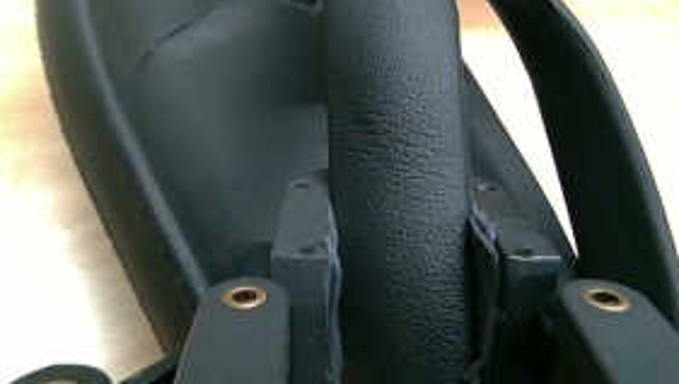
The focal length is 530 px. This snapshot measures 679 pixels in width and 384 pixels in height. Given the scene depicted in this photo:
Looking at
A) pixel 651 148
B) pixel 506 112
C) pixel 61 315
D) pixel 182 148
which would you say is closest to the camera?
pixel 182 148

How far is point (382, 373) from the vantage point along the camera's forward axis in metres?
0.084

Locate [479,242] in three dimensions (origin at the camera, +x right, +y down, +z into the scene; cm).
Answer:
(2.3, 0.8, 8.5)

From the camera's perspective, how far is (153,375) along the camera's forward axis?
2.72 inches

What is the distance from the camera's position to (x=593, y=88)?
0.518ft

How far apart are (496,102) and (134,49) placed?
0.603ft

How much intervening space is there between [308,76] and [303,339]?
0.347 ft

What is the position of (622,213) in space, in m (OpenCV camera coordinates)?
(0.085, 0.007, 0.158)

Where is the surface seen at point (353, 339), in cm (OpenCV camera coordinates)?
(0.2, 2.4, 8.5)

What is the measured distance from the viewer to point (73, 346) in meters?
0.145

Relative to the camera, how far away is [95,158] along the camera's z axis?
0.093m

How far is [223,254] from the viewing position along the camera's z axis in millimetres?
111

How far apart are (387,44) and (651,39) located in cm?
33.1

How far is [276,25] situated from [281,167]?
0.051m

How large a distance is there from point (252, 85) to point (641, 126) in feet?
0.807

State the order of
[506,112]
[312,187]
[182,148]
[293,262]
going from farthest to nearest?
[506,112] > [182,148] > [312,187] > [293,262]

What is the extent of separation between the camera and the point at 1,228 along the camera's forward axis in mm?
151

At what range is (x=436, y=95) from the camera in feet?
0.296

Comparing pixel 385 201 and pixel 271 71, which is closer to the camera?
pixel 385 201

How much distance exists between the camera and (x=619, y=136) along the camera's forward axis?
0.515ft

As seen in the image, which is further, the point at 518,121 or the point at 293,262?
the point at 518,121

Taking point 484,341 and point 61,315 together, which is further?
point 61,315

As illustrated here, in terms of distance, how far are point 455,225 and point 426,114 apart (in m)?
0.019
